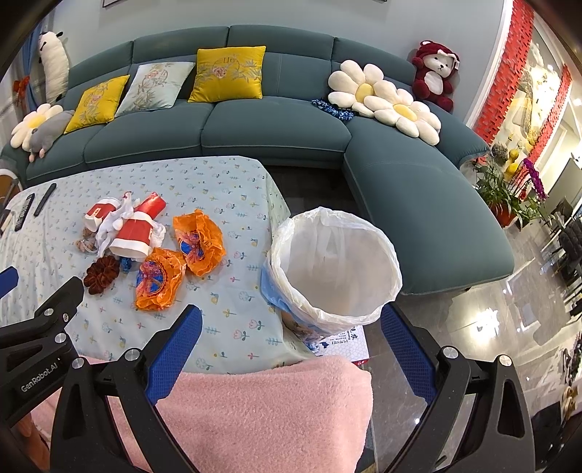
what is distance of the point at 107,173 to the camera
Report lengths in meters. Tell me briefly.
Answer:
The depth of the point at 107,173 is 0.52 m.
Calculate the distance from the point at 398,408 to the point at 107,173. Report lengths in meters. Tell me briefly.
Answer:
Between the point at 398,408 and the point at 107,173, the distance is 1.33 m.
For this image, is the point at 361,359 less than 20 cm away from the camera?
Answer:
no
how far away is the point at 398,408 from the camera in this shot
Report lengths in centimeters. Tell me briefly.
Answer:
The camera sees the point at 398,408 at a depth of 63 cm.
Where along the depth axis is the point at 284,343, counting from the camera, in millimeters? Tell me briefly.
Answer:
Seen from the camera, the point at 284,343 lies at a depth of 337 mm.
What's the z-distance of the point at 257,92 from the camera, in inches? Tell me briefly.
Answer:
Along the camera's viewing axis, the point at 257,92 is 42 in out.
